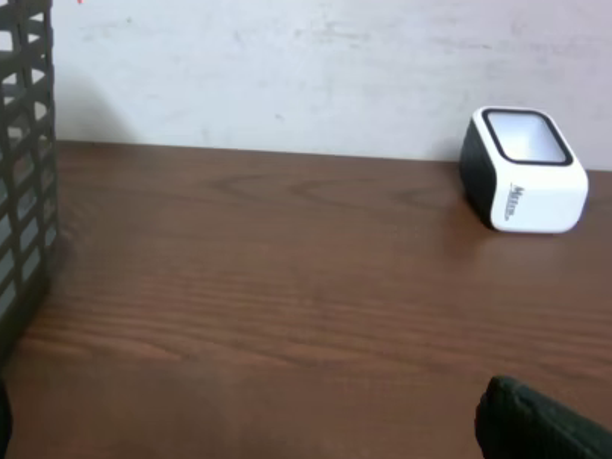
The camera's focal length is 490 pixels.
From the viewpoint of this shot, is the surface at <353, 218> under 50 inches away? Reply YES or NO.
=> YES
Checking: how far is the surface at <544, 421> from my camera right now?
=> 3.2 inches
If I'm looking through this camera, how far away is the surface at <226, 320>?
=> 14.0 inches
